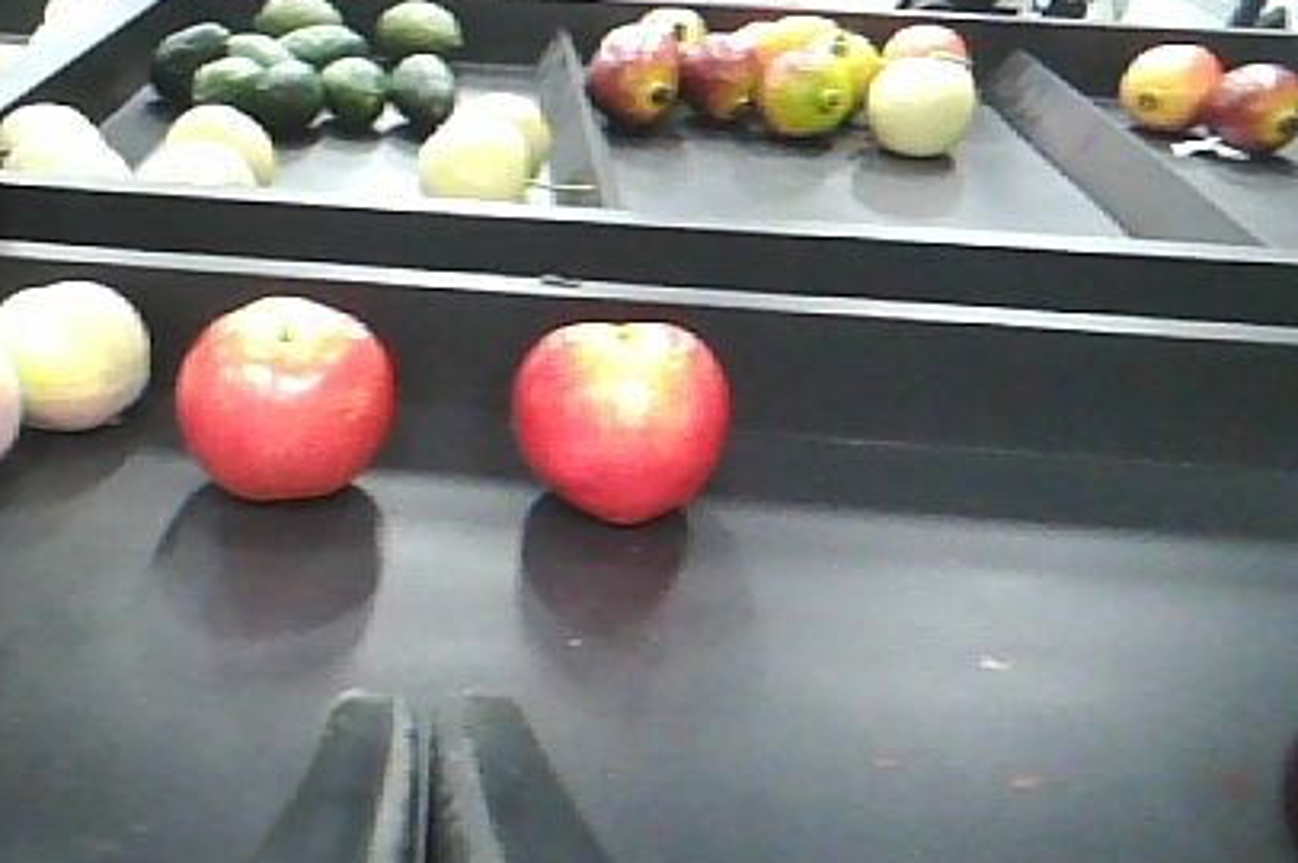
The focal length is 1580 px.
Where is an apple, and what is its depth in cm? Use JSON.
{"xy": [282, 388], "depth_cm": 69.5}
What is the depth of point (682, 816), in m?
0.543
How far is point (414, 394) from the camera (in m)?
0.840
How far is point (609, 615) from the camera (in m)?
0.663
